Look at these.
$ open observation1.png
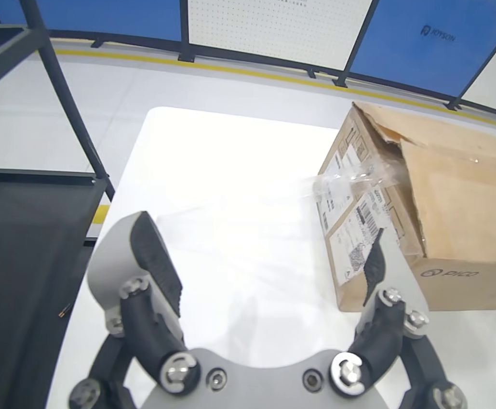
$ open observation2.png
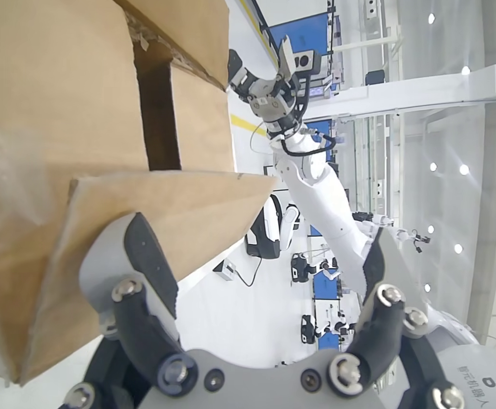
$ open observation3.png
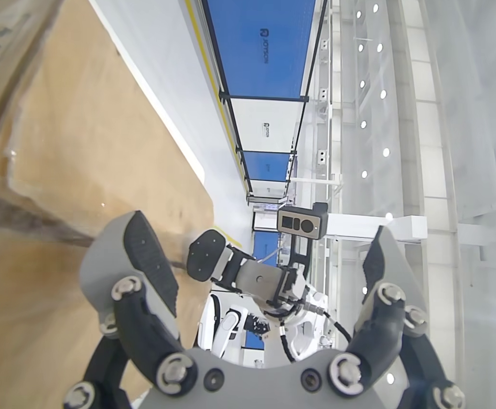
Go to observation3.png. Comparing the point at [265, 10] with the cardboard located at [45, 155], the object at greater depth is the point at [265, 10].
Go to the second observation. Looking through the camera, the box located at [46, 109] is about 127 millimeters away.
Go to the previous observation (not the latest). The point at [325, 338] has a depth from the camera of 5704 millimeters.
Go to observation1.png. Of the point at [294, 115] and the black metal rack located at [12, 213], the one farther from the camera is the point at [294, 115].
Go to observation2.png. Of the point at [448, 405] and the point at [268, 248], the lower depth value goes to the point at [448, 405].
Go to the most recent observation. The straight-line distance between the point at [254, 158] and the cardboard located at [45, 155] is 4470 millimeters.
